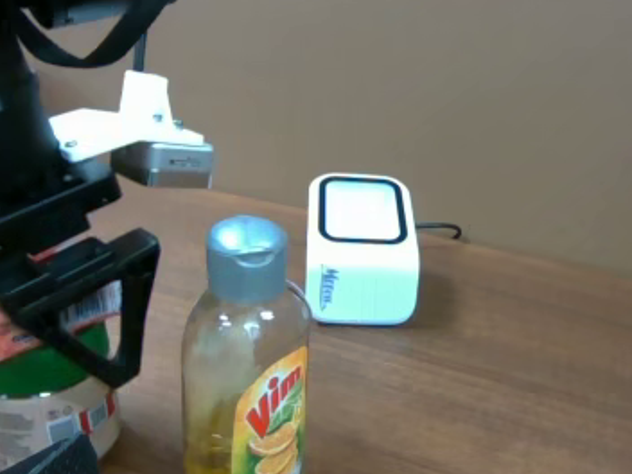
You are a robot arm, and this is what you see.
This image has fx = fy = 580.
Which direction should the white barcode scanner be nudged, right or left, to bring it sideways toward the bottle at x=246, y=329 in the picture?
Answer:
left
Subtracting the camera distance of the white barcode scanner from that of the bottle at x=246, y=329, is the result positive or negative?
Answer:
negative
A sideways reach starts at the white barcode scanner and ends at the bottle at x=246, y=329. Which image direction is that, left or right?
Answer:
left
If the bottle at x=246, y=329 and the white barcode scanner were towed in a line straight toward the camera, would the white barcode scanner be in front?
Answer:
no
